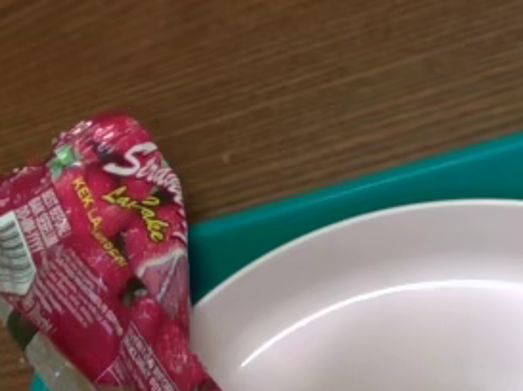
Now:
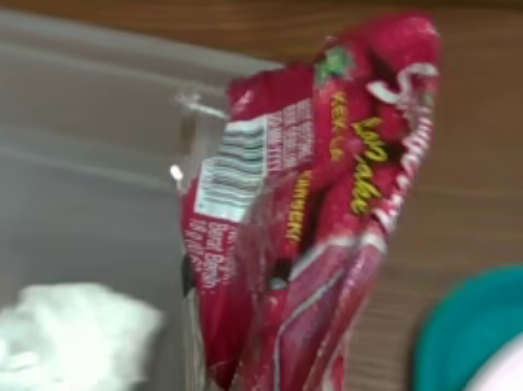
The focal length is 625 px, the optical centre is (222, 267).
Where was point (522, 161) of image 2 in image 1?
[175, 90]
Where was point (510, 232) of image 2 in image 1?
hidden
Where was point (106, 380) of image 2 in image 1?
out of view
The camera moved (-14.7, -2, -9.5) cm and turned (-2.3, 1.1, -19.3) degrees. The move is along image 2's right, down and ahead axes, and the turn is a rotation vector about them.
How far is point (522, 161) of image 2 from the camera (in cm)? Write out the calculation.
In image 1: (175, 90)
Lens distortion: small
Corrected for the turn = (175, 90) rotated by (2.3, -1.1, 19.3) degrees = (229, 55)
Disparity in x = 229 - 522 = -293 px
Pixels from centre = 229 - 222 = 7 px
Depth = (focal length * move right - pixels from centre * move ahead) / disparity = (625 * (-14.7) - 7 * (-9.5)) / (-293) = (-9187.5 - (-66.5)) / (-293) = -9121 / (-293) = 31.1 cm
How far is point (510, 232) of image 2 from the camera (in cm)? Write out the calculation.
In image 1: hidden, so can't triangulate
Depth ≈ 29.5 cm
